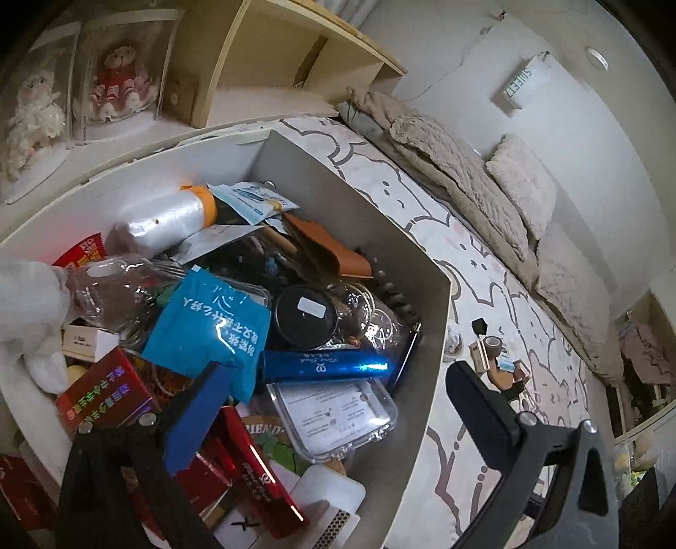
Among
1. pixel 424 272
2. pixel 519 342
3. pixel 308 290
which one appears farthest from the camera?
pixel 519 342

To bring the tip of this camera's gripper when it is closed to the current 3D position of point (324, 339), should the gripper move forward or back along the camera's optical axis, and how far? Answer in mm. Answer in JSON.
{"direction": "forward", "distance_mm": 46}

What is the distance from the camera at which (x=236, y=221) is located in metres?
0.20

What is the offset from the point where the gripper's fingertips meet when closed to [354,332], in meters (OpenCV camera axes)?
(0.015, -0.002, 0.064)

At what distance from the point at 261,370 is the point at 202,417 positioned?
0.07 metres

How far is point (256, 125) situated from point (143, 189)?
37.8 centimetres

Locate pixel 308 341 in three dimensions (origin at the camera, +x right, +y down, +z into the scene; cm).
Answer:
(-1.8, 3.4, 17.2)

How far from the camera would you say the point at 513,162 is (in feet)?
2.46

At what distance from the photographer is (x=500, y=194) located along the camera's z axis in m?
0.78

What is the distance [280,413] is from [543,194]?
3.847 feet

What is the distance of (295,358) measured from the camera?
0.15 meters

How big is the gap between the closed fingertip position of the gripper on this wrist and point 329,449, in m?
0.06

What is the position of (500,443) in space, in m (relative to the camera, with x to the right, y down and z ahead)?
(0.053, 0.049, 0.059)

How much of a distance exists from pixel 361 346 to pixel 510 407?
0.466 feet

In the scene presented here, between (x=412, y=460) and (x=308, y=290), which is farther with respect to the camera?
(x=308, y=290)

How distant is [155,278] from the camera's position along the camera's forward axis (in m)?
0.13

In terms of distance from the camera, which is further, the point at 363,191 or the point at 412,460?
the point at 363,191

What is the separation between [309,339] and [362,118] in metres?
0.81

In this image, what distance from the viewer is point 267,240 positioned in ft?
0.70

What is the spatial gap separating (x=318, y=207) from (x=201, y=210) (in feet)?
0.42

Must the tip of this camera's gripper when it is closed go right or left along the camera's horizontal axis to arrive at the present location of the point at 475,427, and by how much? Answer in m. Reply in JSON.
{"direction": "right", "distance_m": 0.052}

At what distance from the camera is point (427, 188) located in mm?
754

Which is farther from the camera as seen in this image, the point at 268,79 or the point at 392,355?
the point at 268,79

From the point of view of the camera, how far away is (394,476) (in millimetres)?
120

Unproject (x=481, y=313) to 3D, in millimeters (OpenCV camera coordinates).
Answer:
(321, 53, 504)

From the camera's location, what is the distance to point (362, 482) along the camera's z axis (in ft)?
0.43

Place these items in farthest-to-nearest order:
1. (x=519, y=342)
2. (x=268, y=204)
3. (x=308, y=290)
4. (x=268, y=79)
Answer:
(x=268, y=79), (x=519, y=342), (x=268, y=204), (x=308, y=290)
